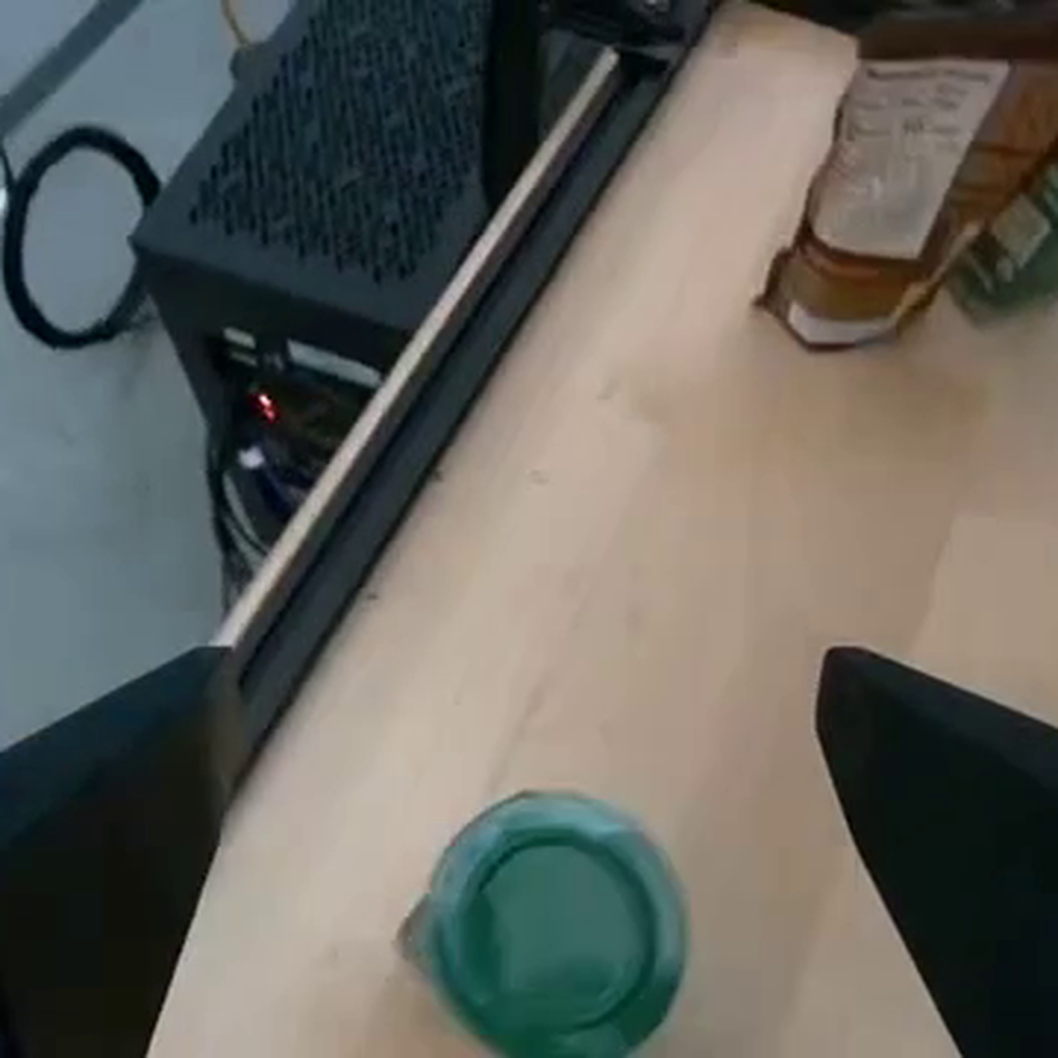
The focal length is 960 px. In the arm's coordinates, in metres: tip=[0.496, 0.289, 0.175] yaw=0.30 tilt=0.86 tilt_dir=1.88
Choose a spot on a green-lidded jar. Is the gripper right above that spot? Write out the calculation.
Green-lidded jar: at (545, 924)
Where the gripper would land: (501, 830)
Offset right in the image ≈ 0.007 m
Offset up in the image ≈ -0.015 m
Image right, in the arm's axes = (cos(yaw), sin(yaw)) = (cos(0.30), sin(0.30)) = (0.955, 0.296)
Image up, in the arm's axes = (-sin(yaw), cos(yaw)) = (-0.296, 0.955)
Move = offset right × image right + offset up × image up = 0.007 × (0.955, 0.296) + (-0.015) × (-0.296, 0.955) = (0.011, -0.012) m
Target = tip + move = (0.496, 0.289) + (0.011, -0.012) = (0.507, 0.277) m
Distance to move = √(0.011² + (-0.012)²) = 0.016 m
Lined up (within 0.02 m)? 0.016 < 0.02, so yes
